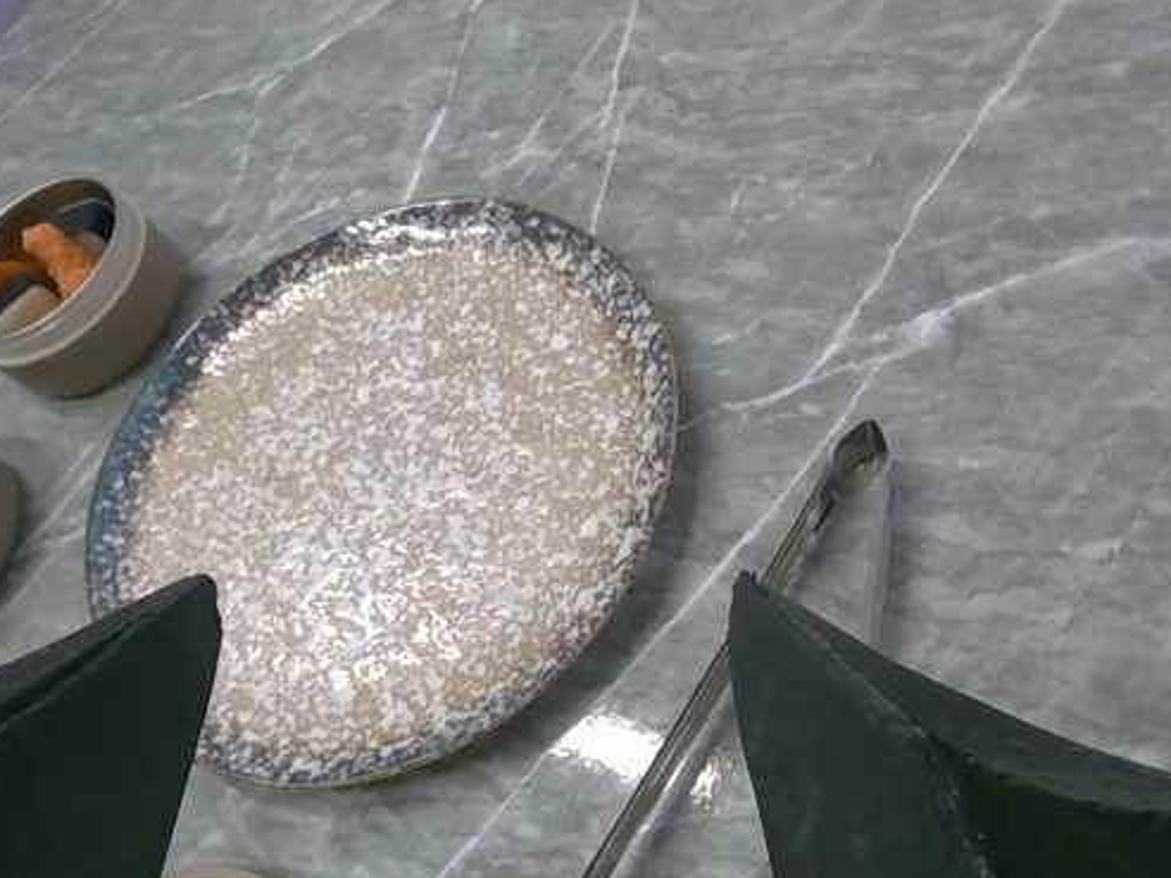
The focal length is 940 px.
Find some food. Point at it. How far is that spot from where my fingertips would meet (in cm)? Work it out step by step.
Where the fingertips would meet: at (467, 601), depth ≈ 14.9 cm
Food: at (67, 258), depth ≈ 48.1 cm
Forward = object depth - fingertip depth = 48.1 - 14.9 = 33.2 cm
Right of the fingertips ≈ -21.9 cm
Down from the fingertips ≈ -13.6 cm
Distance = √(forward² + right² + down²) = √(33.2² + (-21.9)² + (-13.6)²) = 42.0 cm
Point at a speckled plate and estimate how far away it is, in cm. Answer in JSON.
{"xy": [405, 443], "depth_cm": 40.4}
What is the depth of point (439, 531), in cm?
37.8
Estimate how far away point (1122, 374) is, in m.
0.323
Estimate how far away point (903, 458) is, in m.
0.336
